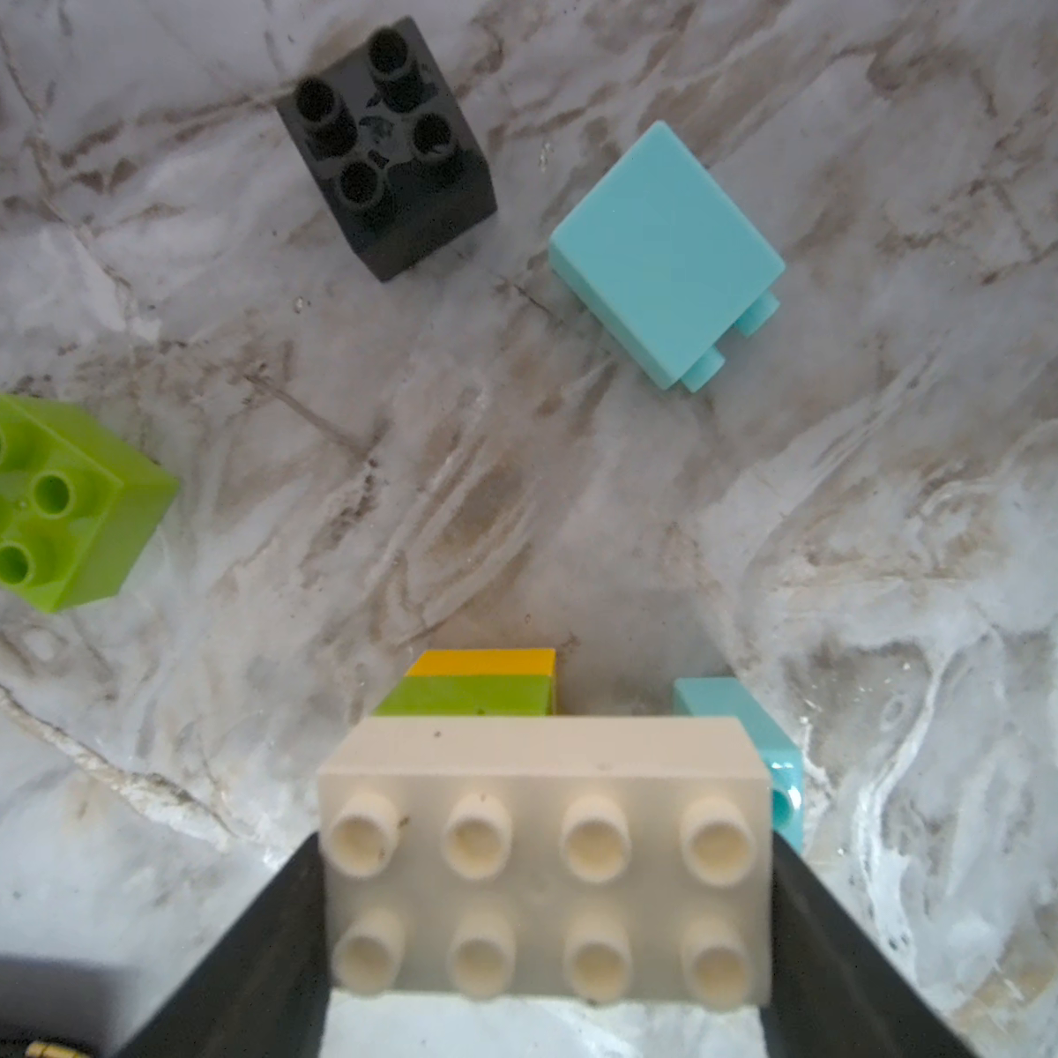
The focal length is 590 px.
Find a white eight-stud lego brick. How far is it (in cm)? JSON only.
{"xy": [546, 858], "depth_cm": 8.1}
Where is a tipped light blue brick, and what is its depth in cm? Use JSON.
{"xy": [666, 251], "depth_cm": 12.1}
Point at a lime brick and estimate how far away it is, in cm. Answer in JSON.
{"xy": [45, 505], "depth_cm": 11.8}
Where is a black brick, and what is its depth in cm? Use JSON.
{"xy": [389, 146], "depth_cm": 11.6}
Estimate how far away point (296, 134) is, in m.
0.12
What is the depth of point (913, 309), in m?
0.14
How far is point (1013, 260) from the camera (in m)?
0.14
